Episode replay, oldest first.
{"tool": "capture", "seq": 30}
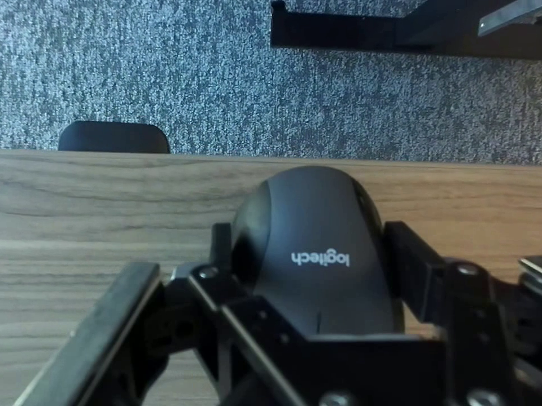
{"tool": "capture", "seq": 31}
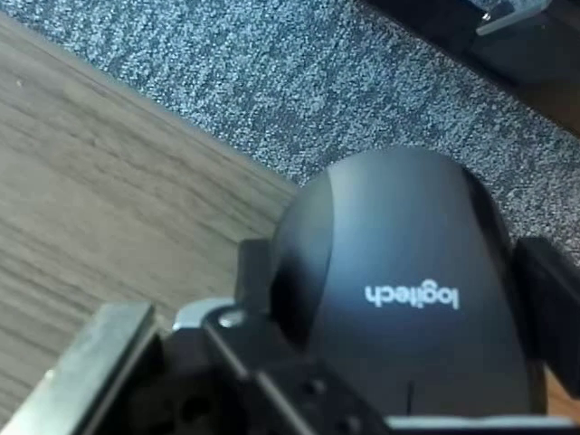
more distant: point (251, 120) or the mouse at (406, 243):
point (251, 120)
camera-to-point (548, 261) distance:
0.148 metres
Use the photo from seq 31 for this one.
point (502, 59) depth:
0.799 metres
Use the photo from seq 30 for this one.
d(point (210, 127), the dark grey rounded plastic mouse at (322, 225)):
0.819 metres
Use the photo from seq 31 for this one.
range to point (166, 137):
0.207 metres
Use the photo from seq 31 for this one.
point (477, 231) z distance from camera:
0.162 metres
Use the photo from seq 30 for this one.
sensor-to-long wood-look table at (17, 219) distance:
0.225 metres
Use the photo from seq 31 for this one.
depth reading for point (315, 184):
0.176 metres
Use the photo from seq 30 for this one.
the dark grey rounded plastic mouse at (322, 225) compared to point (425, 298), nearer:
point (425, 298)
